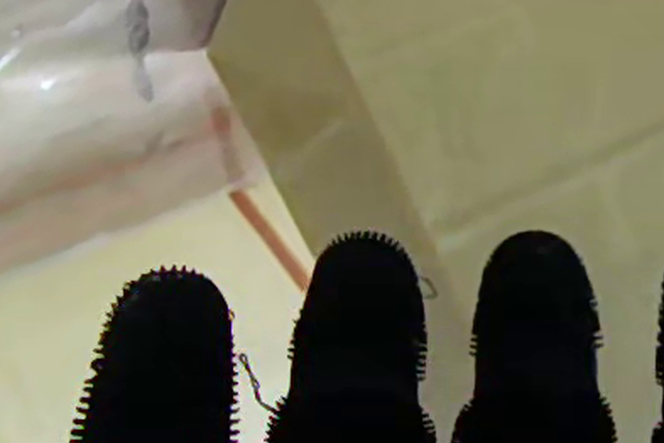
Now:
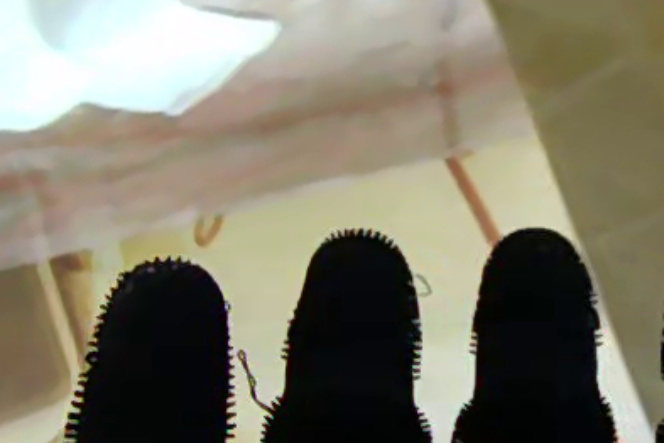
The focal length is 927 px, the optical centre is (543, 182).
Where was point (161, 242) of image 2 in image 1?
out of view
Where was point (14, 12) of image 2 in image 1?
out of view
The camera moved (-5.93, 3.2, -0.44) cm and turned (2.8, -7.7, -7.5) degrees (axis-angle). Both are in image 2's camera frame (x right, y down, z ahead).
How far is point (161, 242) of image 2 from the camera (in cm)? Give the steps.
In image 1: out of view, so can't triangulate
Depth by eye ~ 58.0 cm
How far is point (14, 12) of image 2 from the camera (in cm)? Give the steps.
In image 1: out of view, so can't triangulate
Depth by eye ~ 25.2 cm
